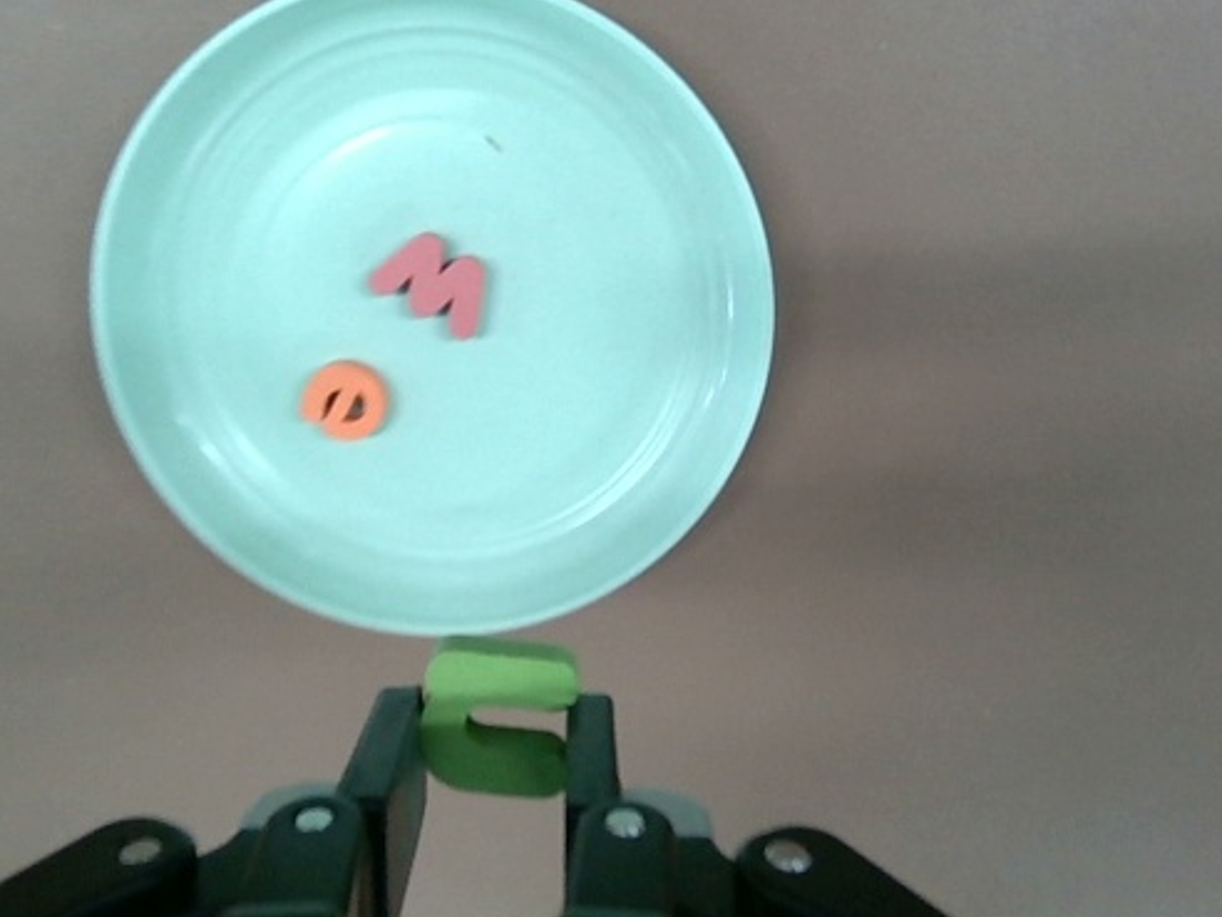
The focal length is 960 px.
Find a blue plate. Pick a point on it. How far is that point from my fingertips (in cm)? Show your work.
Where the fingertips would meet: at (499, 751), depth: about 16.4 cm
Blue plate: at (376, 110), depth: about 28.3 cm
Forward = object depth - fingertip depth = 28.3 - 16.4 = 11.9 cm
Right of the fingertips: about -4.4 cm
Down from the fingertips: about -14.5 cm
Straight-line distance = sqrt(forward^2 + right^2 + down^2) = sqrt(11.9^2 + (-4.4)^2 + (-14.5)^2) = 19.3 cm
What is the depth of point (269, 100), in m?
0.28
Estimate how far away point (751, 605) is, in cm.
33.3
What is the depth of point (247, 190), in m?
0.29
